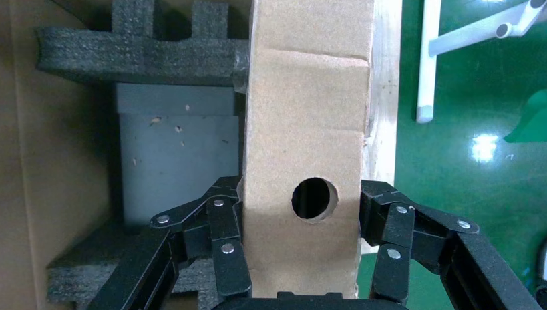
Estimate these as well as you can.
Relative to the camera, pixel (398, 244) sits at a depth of 4 inches.
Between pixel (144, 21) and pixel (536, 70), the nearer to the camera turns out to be pixel (144, 21).
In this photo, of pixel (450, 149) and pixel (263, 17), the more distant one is pixel (450, 149).
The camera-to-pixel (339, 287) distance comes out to 5 inches.
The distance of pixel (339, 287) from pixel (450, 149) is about 18 inches.
